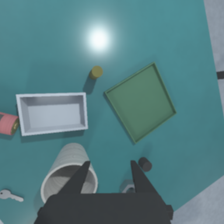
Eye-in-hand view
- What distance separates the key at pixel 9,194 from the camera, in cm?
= 26.6
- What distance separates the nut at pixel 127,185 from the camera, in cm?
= 31.3
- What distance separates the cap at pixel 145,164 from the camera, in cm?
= 31.1
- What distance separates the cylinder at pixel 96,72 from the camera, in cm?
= 22.1
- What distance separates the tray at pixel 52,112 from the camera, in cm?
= 26.4
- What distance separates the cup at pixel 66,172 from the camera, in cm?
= 26.3
